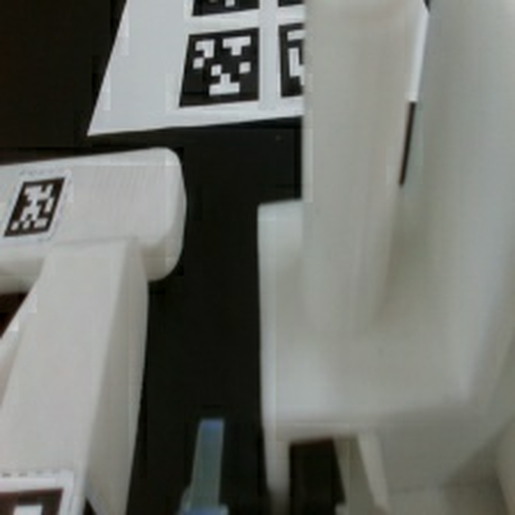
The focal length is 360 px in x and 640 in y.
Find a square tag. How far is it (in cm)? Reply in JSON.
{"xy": [221, 67], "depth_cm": 23.1}
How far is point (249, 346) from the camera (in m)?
0.147
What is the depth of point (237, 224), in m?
0.175
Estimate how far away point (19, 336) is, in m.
0.132
